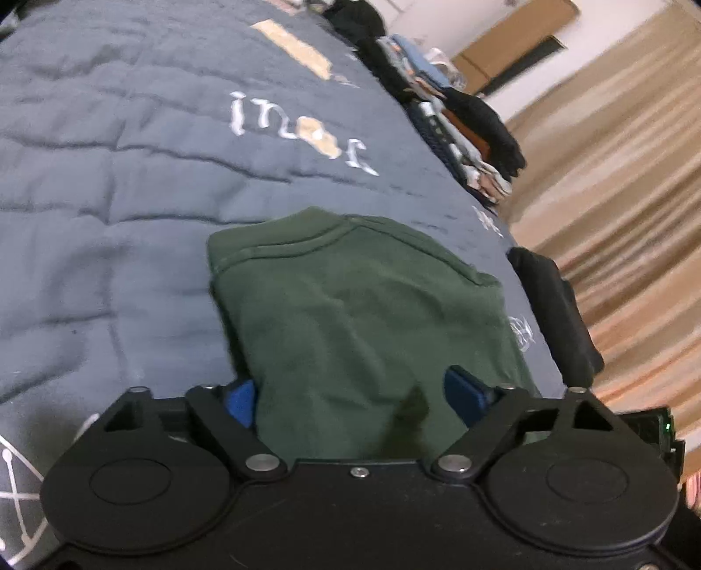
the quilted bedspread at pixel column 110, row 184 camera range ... 117 millimeters
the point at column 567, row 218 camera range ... 1293 millimeters
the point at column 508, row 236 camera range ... 820 millimeters
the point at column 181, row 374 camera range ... 109 millimeters
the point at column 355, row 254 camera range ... 176 millimeters
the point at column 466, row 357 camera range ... 199 millimeters
